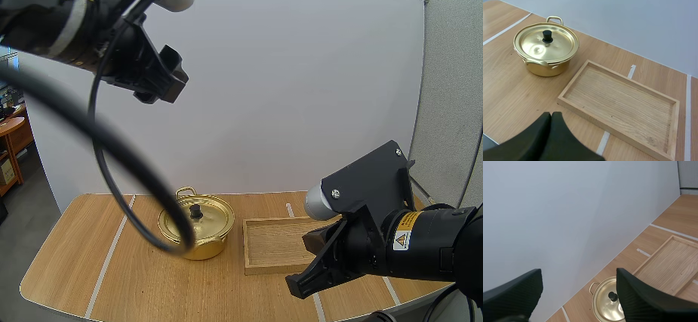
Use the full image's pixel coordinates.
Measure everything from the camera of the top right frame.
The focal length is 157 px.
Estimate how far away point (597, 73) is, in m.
0.441
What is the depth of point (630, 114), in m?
0.364
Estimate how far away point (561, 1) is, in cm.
54.5
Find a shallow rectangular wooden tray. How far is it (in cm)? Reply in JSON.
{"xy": [571, 84], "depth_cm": 38.8}
